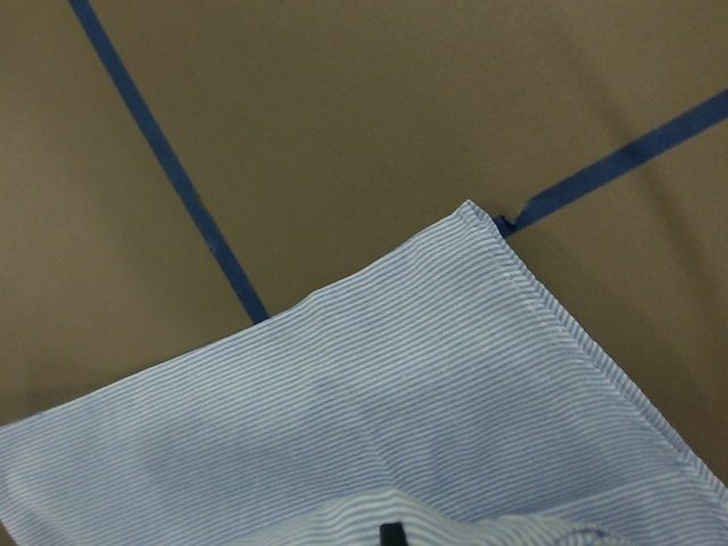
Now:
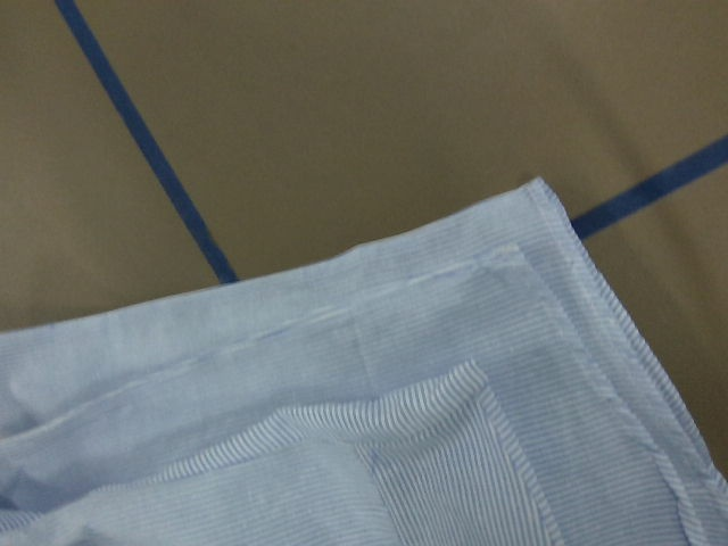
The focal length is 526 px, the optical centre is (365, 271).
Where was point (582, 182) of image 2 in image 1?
[569, 145]
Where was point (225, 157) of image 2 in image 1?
[213, 116]
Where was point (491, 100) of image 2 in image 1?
[481, 60]
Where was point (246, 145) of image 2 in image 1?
[233, 103]
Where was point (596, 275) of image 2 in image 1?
moved
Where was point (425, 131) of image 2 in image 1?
[414, 91]
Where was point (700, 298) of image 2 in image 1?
[683, 264]
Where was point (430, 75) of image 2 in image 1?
[419, 34]
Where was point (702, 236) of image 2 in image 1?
[688, 200]
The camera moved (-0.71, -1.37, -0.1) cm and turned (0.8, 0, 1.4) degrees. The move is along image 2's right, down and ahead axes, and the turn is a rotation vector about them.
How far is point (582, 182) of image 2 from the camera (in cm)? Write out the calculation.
Match in image 1: (569, 145)
Lens distortion: small
With the camera's turn undone = (569, 145) rotated by (-0.8, 0, -1.4) degrees = (565, 148)
Disparity in y = 148 - 182 = -34 px
Pixels from centre = 148 - 271 = -123 px
Depth = (focal length * move down - pixels from centre * move ahead) / disparity = (526 * (-1.37) - (-123) * (-0.1)) / (-34) = (-720.62 - 12.3) / (-34) = -732.92 / (-34) = 21.6 cm
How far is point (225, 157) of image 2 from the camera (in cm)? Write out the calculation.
Match in image 1: (213, 116)
Lens distortion: small
With the camera's turn undone = (213, 116) rotated by (-0.8, 0, -1.4) degrees = (210, 128)
Disparity in y = 128 - 157 = -29 px
Pixels from centre = 128 - 271 = -143 px
Depth = (focal length * move down - pixels from centre * move ahead) / disparity = (526 * (-1.37) - (-143) * (-0.1)) / (-29) = (-720.62 - 14.3) / (-29) = -734.92 / (-29) = 25.3 cm
